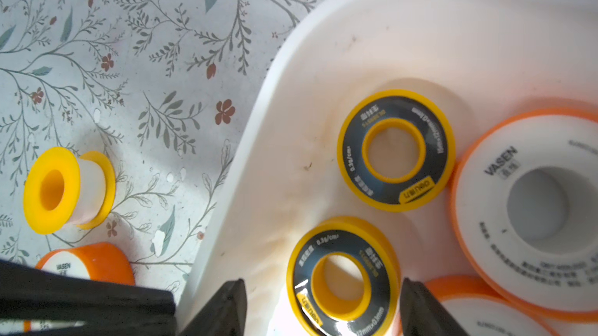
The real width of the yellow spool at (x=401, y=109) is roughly 5.3 cm.
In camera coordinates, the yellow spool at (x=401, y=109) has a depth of 12.5 cm.
